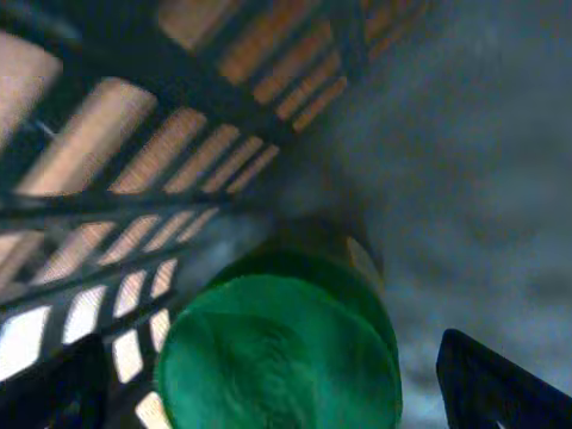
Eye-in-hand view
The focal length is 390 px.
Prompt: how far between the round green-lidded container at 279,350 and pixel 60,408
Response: about 0.049 metres

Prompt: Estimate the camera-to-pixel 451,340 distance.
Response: about 0.092 metres

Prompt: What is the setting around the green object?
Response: It is next to a dark slatted wall, like the side of a plastic crate, with a plain dark grey surface beside it.

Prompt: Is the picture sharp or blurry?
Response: Blurry

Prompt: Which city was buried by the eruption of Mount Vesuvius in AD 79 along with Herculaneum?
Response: Pompeii

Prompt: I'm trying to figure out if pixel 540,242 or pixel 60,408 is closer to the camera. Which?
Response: pixel 60,408

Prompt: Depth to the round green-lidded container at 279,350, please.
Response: about 0.098 metres

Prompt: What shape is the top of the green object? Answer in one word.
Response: Round

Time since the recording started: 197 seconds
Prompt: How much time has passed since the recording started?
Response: 197 seconds

